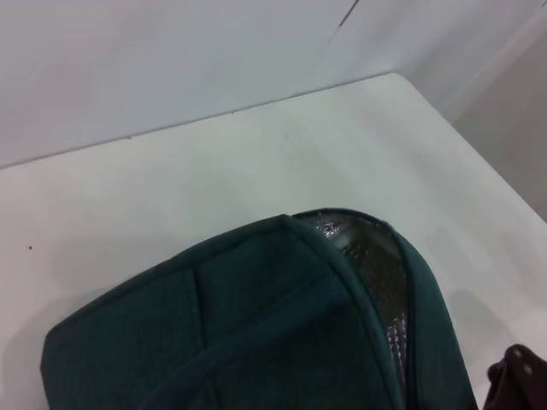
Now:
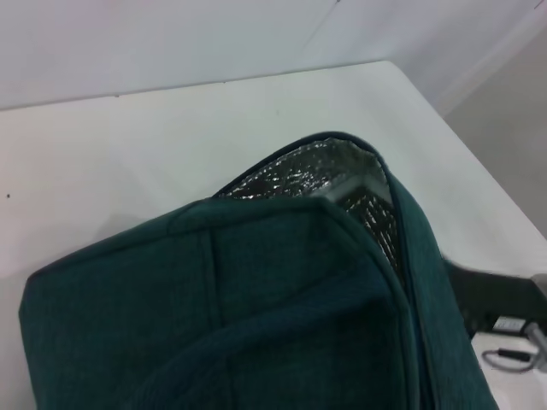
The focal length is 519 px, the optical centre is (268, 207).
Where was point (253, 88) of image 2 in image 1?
[260, 116]
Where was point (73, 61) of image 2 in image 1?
[84, 113]
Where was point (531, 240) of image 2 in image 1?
out of view
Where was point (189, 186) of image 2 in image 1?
[202, 221]
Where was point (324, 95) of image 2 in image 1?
[331, 115]
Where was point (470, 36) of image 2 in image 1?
[477, 39]
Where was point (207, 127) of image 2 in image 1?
[216, 160]
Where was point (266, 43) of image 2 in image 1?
[270, 73]
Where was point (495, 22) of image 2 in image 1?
[501, 24]
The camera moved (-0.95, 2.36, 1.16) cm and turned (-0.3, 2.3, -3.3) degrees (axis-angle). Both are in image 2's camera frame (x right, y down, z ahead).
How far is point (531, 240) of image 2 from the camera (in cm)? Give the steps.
In image 1: out of view, so can't triangulate
Depth by eye: about 73.5 cm
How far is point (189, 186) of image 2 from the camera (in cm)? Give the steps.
In image 1: (202, 221)
Lens distortion: small
With the camera's turn undone = (202, 221) rotated by (0.3, -2.3, 3.3) degrees = (180, 214)
Shift in y = 214 - 186 = 28 px
Pixels from centre = 214 - 207 = 7 px
Depth = (focal length * move down - pixels from centre * move ahead) / shift = (519 * 2.36 - 7 * 1.16) / 28 = (1224.84 - 8.12) / 28 = 1216.72 / 28 = 43.5 cm
